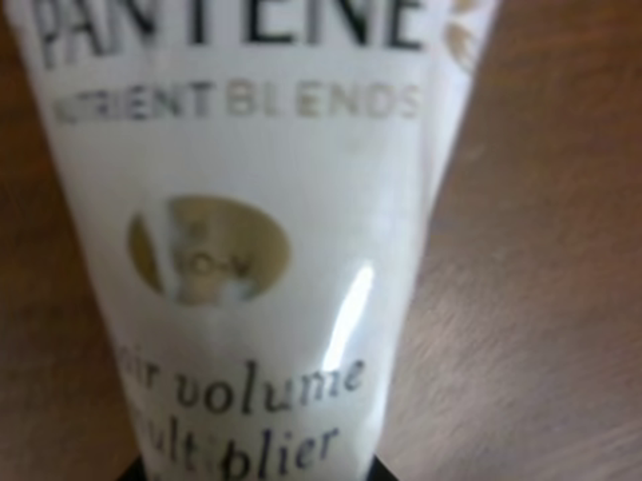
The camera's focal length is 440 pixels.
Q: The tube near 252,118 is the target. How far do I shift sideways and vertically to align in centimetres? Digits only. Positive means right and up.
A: [+0.0, +6.1]
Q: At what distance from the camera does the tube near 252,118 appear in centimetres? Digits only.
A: 5.8
